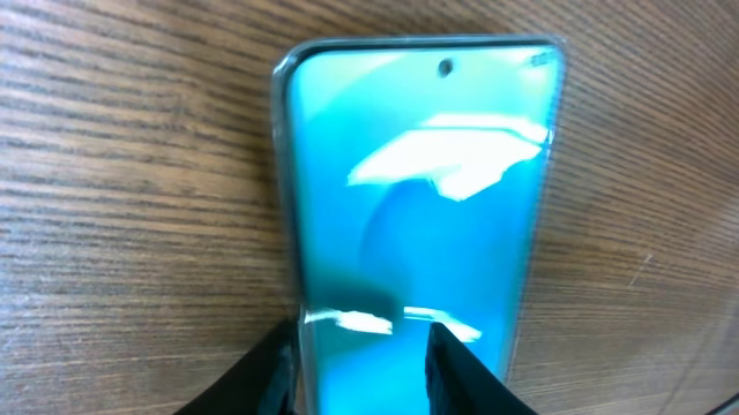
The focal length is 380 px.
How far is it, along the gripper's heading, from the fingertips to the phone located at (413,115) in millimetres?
10 mm
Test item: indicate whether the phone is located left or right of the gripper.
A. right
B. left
A.
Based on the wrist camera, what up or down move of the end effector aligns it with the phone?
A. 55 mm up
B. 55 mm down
A.
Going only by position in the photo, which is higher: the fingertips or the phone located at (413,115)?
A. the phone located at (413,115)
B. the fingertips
A.
